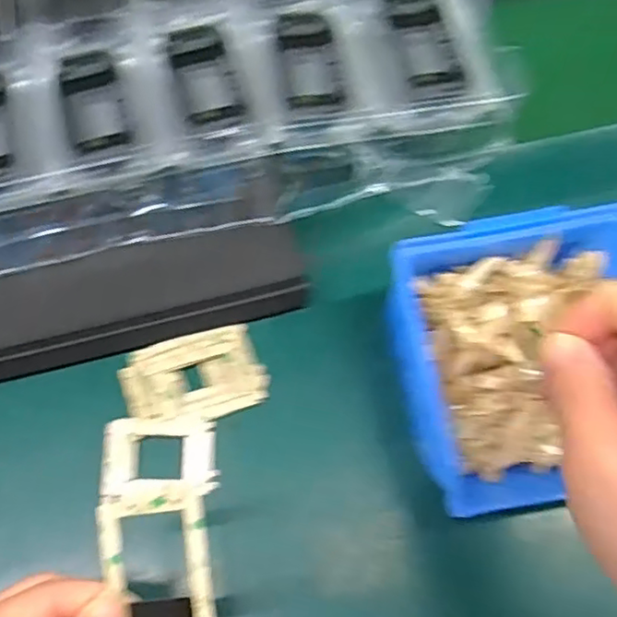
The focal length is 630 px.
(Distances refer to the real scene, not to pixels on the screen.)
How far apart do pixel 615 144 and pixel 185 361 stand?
289 mm

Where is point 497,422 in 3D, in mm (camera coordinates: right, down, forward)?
(91, 60, 321)

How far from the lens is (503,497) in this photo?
30.3cm

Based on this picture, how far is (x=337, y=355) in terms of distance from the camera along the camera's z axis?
360mm

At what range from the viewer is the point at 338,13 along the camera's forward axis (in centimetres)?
39.4

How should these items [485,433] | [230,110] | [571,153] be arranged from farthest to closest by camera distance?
[571,153] → [230,110] → [485,433]

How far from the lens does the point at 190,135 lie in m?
0.351

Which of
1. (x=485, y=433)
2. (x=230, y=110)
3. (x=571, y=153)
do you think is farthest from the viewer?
(x=571, y=153)

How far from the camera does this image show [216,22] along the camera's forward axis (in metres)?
0.382

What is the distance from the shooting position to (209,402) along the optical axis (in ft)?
1.116

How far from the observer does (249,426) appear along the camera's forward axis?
1.111 ft

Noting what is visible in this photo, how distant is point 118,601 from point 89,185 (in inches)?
8.50

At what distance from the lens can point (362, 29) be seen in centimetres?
39.3

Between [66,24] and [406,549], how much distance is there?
35.3 cm

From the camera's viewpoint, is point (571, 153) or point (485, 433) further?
point (571, 153)

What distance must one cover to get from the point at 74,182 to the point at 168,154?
0.171ft

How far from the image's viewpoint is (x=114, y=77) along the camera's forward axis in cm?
36.0

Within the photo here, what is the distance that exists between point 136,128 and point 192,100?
34 millimetres

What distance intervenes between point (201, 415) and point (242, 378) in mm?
31

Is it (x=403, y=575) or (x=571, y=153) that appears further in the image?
(x=571, y=153)

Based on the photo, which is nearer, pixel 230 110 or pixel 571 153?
pixel 230 110

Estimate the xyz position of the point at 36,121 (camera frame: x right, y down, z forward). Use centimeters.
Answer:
(-15.0, -9.8, 34.4)

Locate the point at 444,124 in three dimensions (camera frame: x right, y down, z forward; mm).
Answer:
(70, -96, 380)
